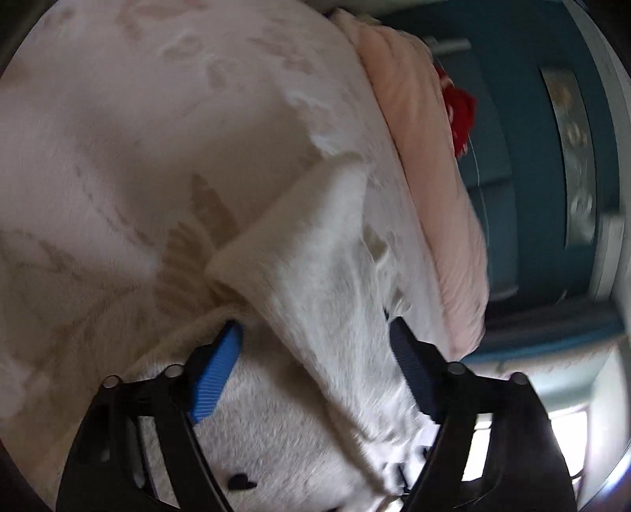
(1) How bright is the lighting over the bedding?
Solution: Fairly dim
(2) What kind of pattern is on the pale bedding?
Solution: Faint beige leaves
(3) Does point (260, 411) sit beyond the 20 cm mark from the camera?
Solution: no
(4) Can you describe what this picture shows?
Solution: A black gripper with a blue pad is held over a crumpled cream cloth on leaf-patterned bedding, with a pink pillow and a dark teal wall beyond.
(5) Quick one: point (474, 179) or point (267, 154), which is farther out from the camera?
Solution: point (474, 179)
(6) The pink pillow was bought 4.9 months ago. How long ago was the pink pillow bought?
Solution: The pink pillow was bought 4.9 months ago.
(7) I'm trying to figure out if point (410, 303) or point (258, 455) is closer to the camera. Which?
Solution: point (258, 455)
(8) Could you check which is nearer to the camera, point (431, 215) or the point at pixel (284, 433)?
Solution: the point at pixel (284, 433)
